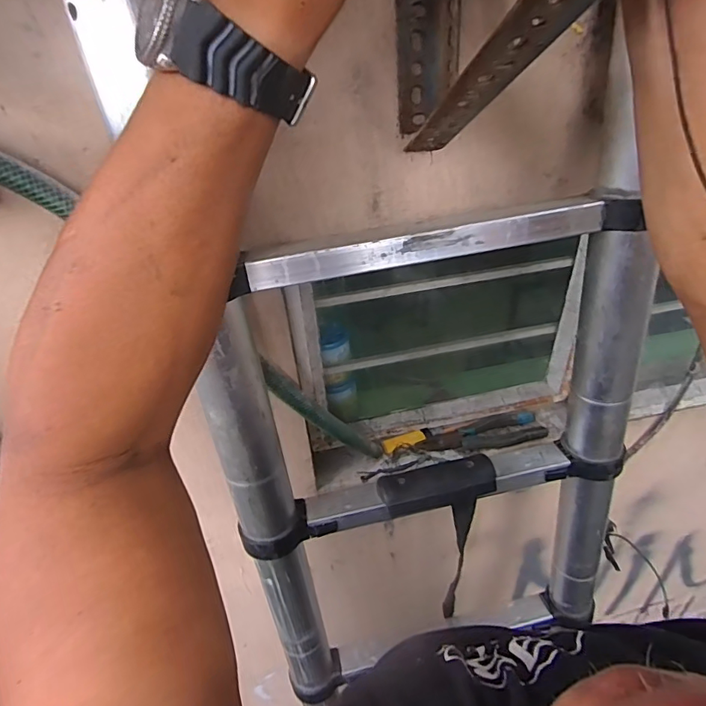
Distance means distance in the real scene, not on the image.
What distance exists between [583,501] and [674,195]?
44.5cm

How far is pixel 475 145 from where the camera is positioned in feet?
1.428

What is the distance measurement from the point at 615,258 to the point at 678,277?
0.155 meters

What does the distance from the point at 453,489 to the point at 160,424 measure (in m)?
0.361

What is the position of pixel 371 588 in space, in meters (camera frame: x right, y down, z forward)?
(0.035, 0.443, 0.877)

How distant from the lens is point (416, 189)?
17.48 inches

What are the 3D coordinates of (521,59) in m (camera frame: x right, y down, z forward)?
(0.087, -0.152, 0.241)

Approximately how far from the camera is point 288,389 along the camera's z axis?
0.529 m

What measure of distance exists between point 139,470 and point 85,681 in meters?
0.088

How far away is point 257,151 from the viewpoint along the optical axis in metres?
0.213

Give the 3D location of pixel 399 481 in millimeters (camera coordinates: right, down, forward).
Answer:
(53, 147, 535)

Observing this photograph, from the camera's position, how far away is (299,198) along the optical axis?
428 mm

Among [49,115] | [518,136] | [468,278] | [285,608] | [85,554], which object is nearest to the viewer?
[85,554]

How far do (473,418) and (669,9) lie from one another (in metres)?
0.614

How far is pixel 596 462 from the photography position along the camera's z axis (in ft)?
1.764

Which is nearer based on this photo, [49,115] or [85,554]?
[85,554]

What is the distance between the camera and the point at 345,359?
694mm

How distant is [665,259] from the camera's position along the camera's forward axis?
0.288 m

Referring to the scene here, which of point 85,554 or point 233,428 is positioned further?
point 233,428

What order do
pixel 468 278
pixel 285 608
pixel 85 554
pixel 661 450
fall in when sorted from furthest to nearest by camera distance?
pixel 661 450 > pixel 468 278 > pixel 285 608 > pixel 85 554

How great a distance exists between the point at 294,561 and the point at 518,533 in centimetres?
54.5

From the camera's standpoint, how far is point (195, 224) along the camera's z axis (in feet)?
0.693

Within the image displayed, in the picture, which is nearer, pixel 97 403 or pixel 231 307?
pixel 97 403
